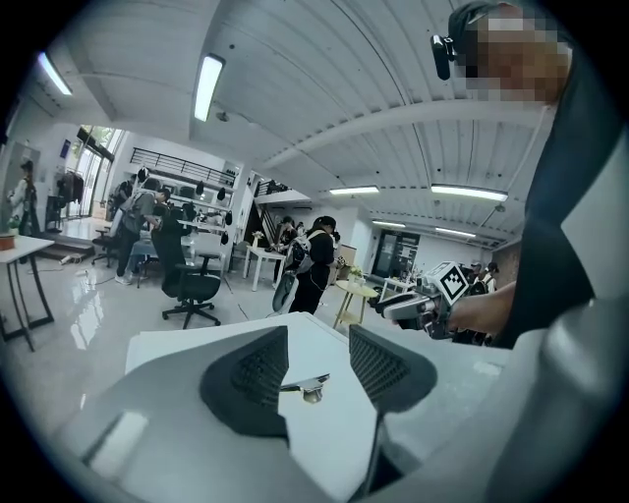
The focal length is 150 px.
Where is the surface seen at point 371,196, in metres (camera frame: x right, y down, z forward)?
(1.542, -1.583, 3.877)

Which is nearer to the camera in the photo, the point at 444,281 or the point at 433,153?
the point at 444,281

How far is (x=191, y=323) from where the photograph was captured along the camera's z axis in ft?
4.045

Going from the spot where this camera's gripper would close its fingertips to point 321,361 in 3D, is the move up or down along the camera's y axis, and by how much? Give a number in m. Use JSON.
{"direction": "down", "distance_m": 0.337}

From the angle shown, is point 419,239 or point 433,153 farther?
point 419,239

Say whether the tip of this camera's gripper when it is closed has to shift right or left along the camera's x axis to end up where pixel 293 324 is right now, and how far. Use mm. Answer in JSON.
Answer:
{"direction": "left", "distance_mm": 119}

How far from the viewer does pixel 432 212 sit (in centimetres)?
351.9

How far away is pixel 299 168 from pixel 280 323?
141.66 inches

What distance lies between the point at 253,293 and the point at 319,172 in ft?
9.930

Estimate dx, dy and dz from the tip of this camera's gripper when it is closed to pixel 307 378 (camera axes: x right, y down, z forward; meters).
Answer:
(-0.038, 0.331, 0.266)

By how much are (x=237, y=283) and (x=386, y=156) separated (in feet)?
11.743

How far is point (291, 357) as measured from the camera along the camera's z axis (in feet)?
1.487

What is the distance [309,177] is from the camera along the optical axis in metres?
3.710

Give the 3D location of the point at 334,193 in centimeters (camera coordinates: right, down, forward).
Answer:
(39.8, -135.1, 317.2)

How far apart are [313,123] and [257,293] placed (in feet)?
9.642

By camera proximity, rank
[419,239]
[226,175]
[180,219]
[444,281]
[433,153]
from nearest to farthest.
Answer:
1. [444,281]
2. [433,153]
3. [180,219]
4. [419,239]
5. [226,175]

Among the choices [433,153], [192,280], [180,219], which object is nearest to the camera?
[192,280]

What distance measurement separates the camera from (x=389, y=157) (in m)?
2.094

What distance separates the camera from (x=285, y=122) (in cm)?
180.6

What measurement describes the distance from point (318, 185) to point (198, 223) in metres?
3.234

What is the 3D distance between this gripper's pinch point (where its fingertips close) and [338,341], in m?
0.623

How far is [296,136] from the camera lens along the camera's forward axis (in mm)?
2125

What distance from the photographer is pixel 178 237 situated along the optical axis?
4.243ft

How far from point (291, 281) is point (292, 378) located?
1.166 m

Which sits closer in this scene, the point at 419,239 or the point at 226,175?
the point at 419,239

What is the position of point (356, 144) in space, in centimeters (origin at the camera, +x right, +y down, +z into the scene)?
(63.4, -174.8, 204.1)

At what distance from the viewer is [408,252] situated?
13.911ft
